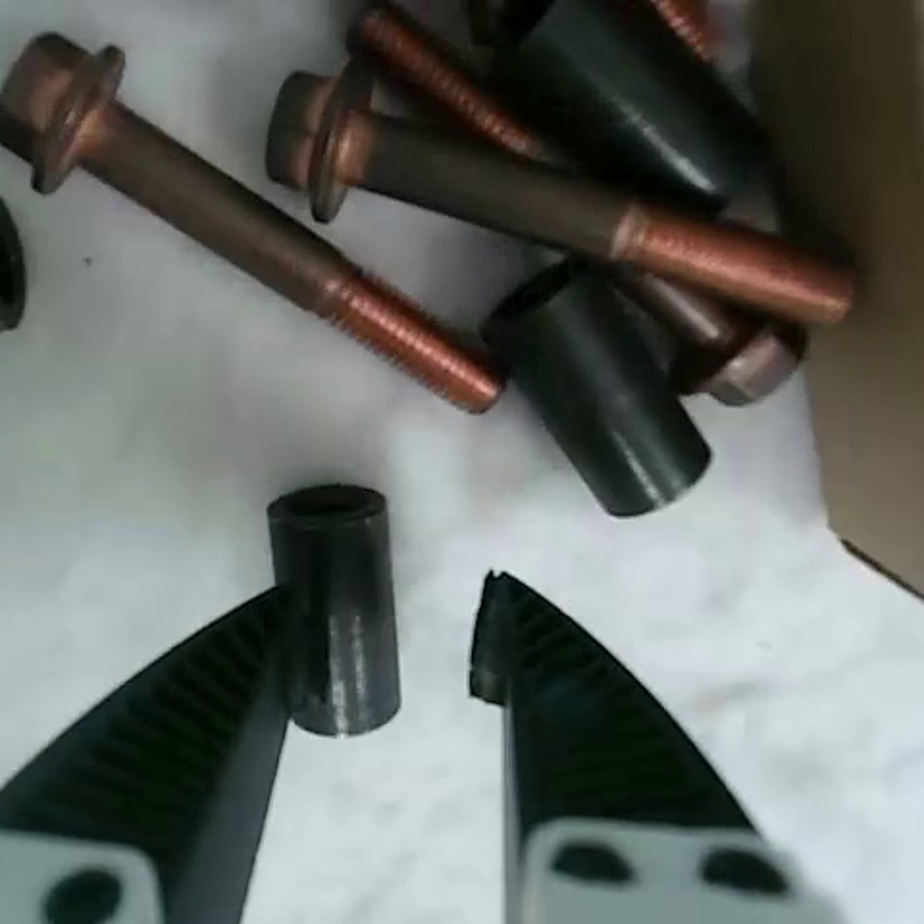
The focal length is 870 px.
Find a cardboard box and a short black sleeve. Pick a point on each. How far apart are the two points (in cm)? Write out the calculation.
Cardboard box: pixel (896, 289), depth ≈ 11.7 cm
Short black sleeve: pixel (333, 599), depth ≈ 13.6 cm
Gap in the image plane ≈ 8.9 cm
Depth gap = 13.6 − 11.7 = 1.9 cm
Distance = √(gap in the image plane² + depth gap²) = √(8.9² + 1.9²) = 9.1 cm
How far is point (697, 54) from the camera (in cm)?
12.0
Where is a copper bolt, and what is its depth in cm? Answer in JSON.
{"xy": [243, 239], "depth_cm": 12.2}
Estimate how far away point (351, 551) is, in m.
0.14
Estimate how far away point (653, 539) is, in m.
0.15
